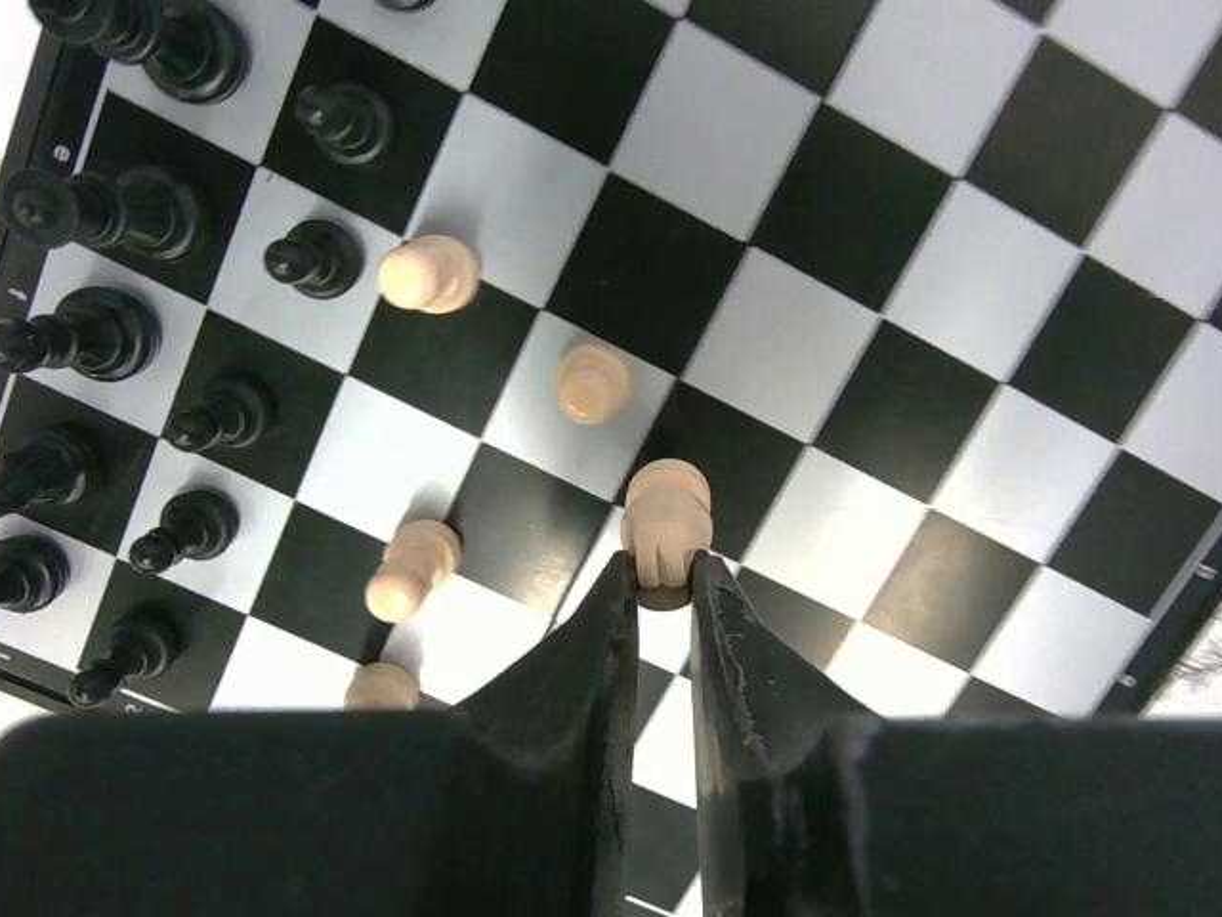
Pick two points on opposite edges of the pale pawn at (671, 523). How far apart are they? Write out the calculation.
True span ≈ 1.6 cm
Endpoints: (623, 523), (711, 523)
Apparent span = 711 − 623 = 88 px
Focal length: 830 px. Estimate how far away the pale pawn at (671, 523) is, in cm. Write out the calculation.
Depth = focal length × true span / apparent span = 830 × 1.6 / 88 = 15.1 cm
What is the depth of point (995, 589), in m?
0.193
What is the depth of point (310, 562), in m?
0.188
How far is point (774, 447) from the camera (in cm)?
18.3
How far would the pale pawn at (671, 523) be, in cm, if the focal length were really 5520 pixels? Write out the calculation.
Depth = focal length × true span / apparent span = 5520 × 1.6 / 88 = 100.4 cm
